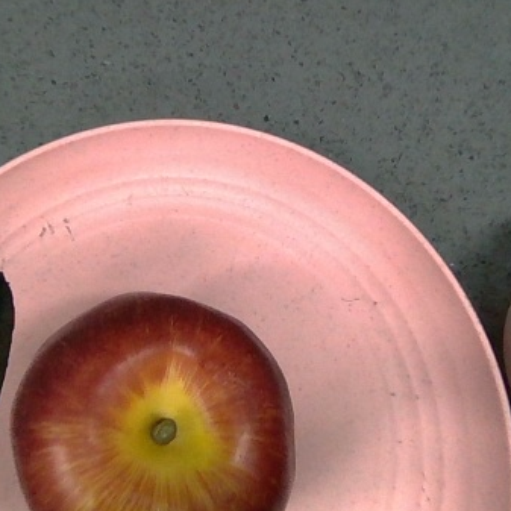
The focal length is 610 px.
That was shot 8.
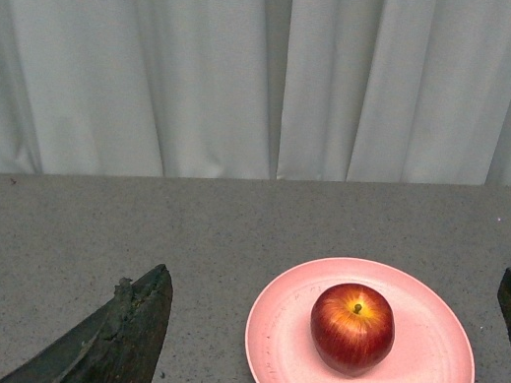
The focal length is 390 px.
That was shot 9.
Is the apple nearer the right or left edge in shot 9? right
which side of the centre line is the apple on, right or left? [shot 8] left
